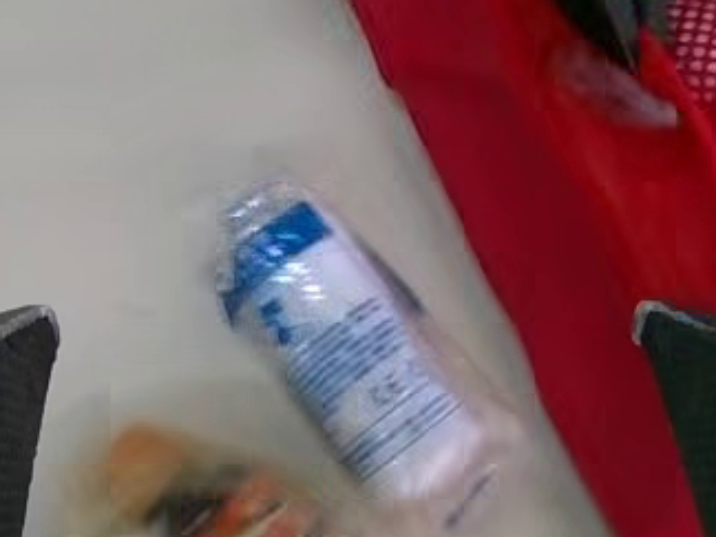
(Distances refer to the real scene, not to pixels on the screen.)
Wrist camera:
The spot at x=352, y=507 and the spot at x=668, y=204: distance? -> roughly 0.100 metres
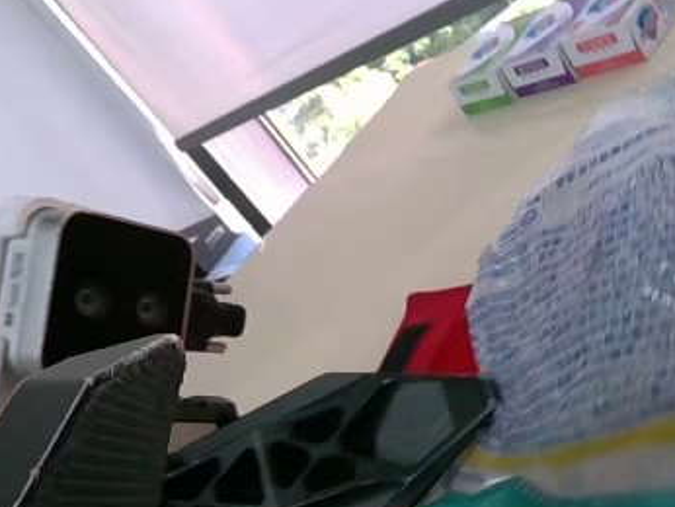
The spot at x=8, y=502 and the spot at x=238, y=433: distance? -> roughly 0.080 metres
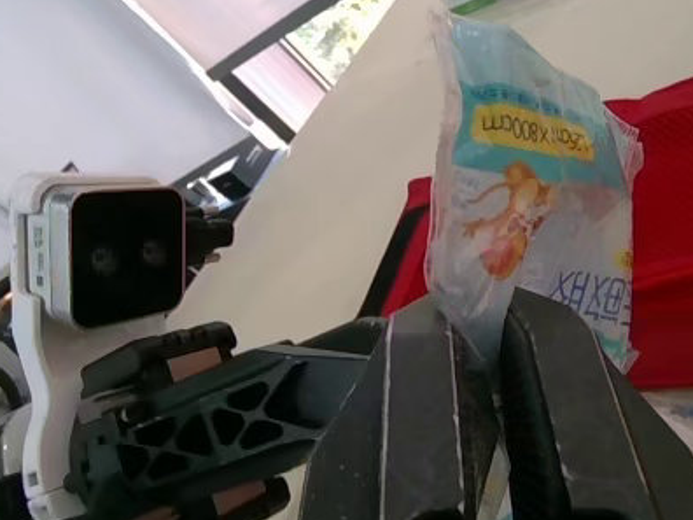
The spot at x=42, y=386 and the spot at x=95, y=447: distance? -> roughly 0.031 metres
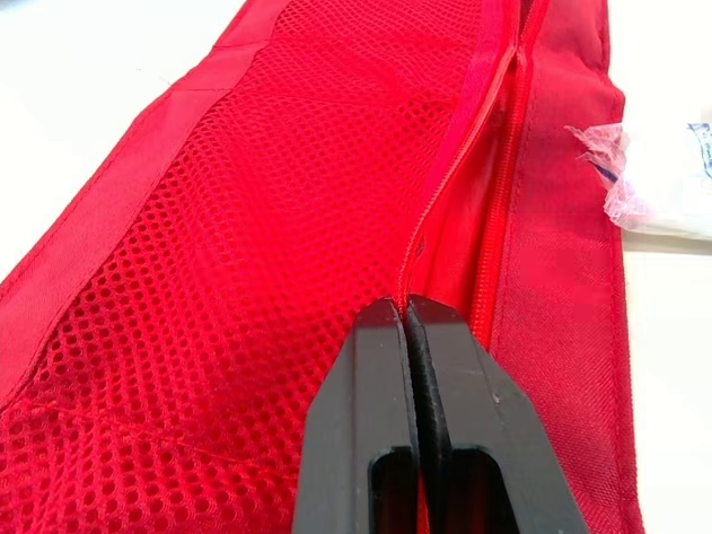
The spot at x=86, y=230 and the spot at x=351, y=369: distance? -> roughly 0.103 metres
